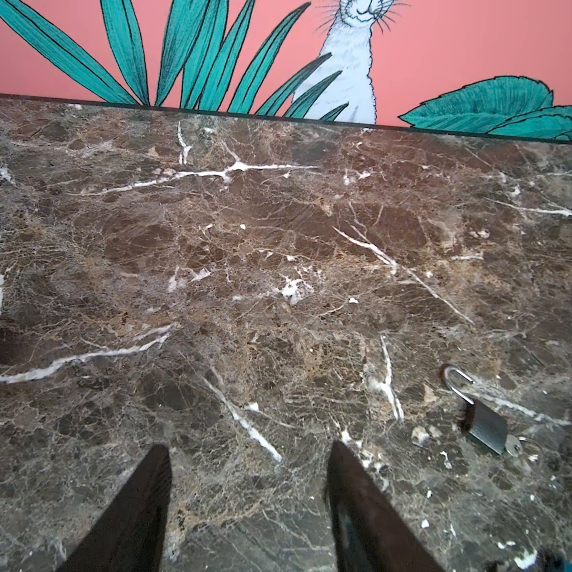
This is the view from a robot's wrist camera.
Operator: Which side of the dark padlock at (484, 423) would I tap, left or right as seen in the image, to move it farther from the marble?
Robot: left
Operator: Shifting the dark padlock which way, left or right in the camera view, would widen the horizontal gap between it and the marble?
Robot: right
